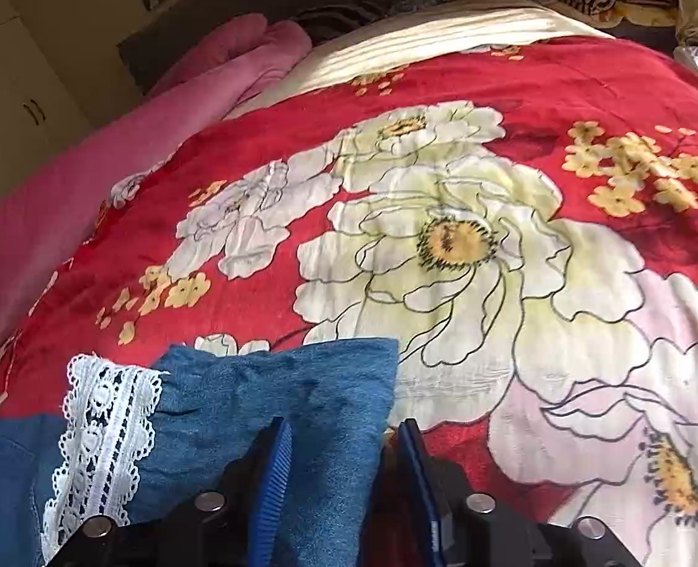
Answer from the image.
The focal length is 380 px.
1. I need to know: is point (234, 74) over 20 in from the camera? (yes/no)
yes
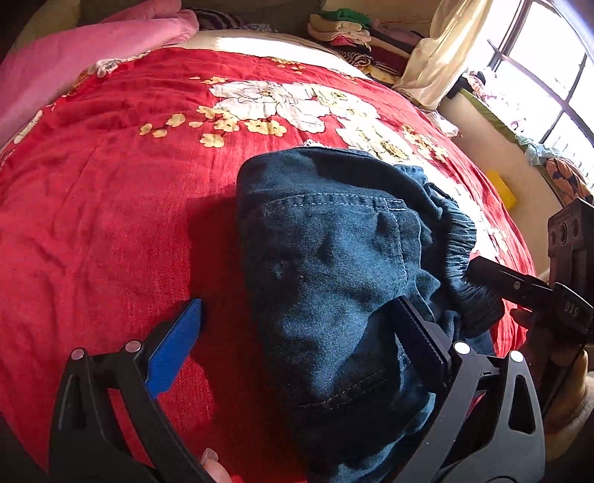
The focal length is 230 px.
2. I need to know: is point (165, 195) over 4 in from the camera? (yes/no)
yes
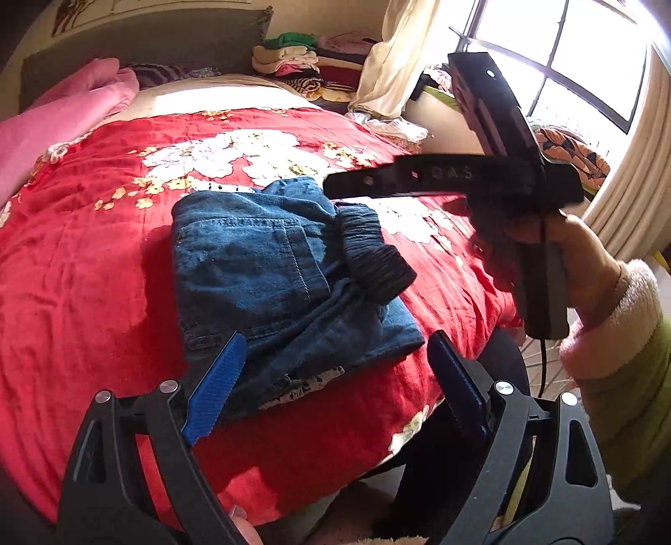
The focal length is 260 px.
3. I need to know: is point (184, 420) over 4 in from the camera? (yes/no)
no
